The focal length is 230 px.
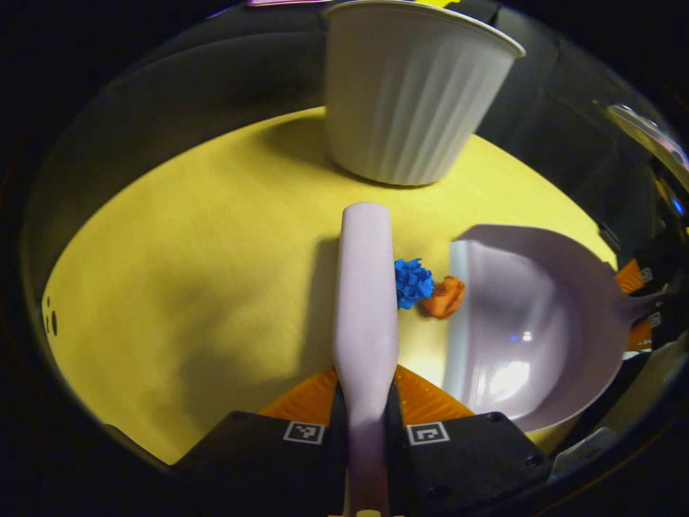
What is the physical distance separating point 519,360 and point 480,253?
0.401ft

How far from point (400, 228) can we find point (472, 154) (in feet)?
0.816

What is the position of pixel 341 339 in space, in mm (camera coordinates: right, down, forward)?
(-2, 47, 109)

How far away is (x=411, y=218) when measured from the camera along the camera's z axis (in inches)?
8.31

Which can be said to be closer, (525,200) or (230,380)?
(230,380)

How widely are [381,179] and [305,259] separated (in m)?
0.125

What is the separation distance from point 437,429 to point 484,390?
11.2 centimetres

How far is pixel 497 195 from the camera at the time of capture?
9.78 inches

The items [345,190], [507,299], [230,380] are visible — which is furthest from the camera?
[345,190]

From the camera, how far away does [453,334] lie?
0.504ft

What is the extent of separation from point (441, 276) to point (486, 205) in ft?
0.457

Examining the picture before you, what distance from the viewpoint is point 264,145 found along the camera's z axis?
26.6 cm

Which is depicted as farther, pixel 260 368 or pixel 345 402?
pixel 260 368

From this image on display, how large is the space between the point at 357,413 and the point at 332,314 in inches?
3.32

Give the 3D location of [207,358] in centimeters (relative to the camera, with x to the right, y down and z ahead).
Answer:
(-10.4, 8.3, 13.5)

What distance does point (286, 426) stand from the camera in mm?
64

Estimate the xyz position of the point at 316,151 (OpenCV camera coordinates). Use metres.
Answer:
(-0.038, -0.154, 0.262)

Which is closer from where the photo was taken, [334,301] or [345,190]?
[334,301]

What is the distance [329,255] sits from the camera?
0.184 m

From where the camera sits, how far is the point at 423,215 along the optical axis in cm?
21.4

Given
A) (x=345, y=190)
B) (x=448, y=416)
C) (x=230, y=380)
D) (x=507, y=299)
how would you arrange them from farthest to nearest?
(x=345, y=190)
(x=507, y=299)
(x=230, y=380)
(x=448, y=416)

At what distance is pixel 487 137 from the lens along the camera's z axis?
21.08 inches

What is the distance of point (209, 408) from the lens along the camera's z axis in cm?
11.4
